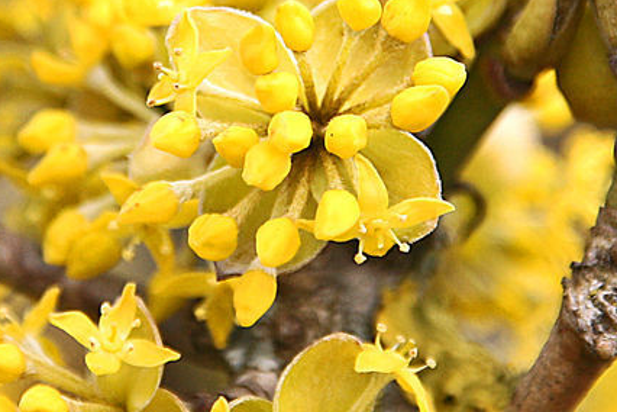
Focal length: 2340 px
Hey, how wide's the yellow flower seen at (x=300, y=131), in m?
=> 0.018 m.
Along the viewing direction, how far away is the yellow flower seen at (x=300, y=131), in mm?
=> 148 mm.
